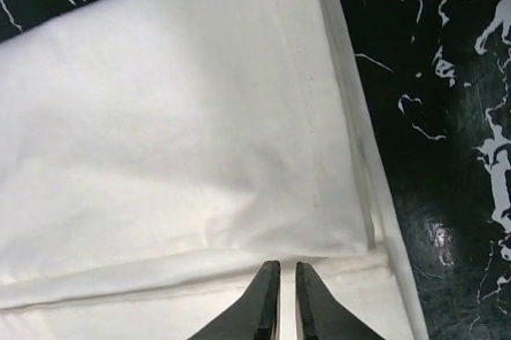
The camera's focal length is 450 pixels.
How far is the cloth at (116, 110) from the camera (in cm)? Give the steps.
Real span ≈ 12.9 cm
Endpoints: (96, 3), (149, 287)
Span in pixels = sqrt((149 - 96)^2 + (287 - 3)^2) = 289 px
Distance from the camera = focal length * real span / span in pixels = 450 * 12.9 / 289 = 20.1 cm
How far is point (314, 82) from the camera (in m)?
0.16
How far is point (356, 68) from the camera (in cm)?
16.8
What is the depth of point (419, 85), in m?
0.17
